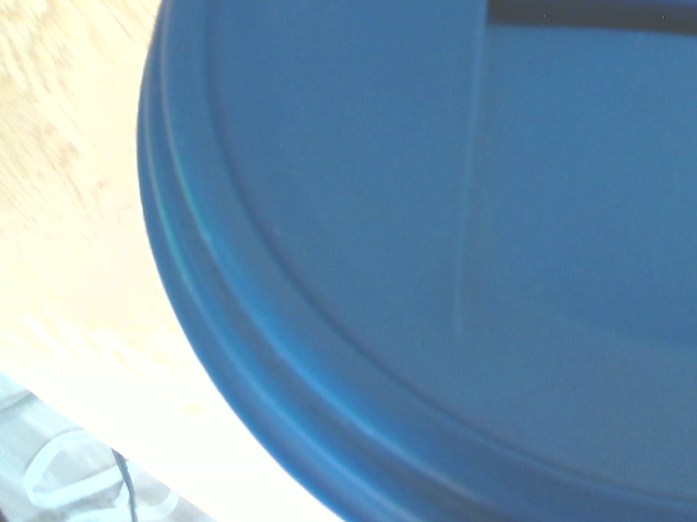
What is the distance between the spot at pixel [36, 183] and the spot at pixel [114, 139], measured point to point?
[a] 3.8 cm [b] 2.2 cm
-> [a] 3.8 cm
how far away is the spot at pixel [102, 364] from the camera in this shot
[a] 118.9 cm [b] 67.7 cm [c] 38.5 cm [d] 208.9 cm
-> [c] 38.5 cm
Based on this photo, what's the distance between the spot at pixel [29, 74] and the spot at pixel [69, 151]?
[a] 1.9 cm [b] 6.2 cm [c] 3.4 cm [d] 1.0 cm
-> [c] 3.4 cm
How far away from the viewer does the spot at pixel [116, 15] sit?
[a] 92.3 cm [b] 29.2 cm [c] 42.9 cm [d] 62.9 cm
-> [b] 29.2 cm
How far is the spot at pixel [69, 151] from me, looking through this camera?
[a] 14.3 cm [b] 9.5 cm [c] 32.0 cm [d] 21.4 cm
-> [c] 32.0 cm
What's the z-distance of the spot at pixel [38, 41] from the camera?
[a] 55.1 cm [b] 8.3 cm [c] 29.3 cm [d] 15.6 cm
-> [c] 29.3 cm
